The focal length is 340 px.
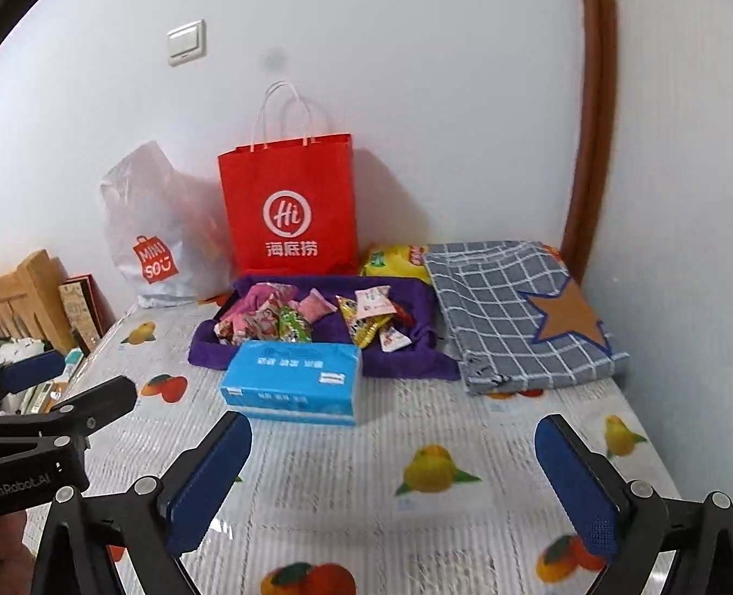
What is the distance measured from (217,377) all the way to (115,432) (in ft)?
0.59

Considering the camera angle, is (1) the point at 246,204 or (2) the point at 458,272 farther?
(2) the point at 458,272

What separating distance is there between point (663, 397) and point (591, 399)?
0.17m

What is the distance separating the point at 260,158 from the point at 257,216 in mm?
104

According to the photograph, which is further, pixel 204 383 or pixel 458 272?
pixel 458 272

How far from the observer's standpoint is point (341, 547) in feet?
0.77

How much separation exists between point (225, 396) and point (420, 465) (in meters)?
0.23

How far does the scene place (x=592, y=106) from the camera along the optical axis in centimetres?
46.6

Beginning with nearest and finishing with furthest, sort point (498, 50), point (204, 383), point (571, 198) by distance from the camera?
point (204, 383), point (498, 50), point (571, 198)

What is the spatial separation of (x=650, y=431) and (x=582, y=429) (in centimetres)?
23.2

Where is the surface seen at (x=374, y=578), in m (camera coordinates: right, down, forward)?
(0.001, 0.236, 0.210)

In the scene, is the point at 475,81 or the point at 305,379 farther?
the point at 475,81

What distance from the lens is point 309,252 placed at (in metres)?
0.59

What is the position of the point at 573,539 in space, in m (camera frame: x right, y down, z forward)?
(0.192, 0.228, 0.209)

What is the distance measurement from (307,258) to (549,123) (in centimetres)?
54.7

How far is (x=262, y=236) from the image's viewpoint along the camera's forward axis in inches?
22.73

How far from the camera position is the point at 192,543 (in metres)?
0.06

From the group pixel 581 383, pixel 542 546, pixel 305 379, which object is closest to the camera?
pixel 542 546

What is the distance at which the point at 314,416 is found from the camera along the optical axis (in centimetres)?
35.5

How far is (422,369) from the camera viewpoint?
41.8 centimetres

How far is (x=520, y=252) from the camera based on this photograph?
0.58m

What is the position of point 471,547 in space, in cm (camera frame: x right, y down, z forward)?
(8.9, 22.2, 22.6)

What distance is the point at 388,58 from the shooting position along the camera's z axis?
1.619ft
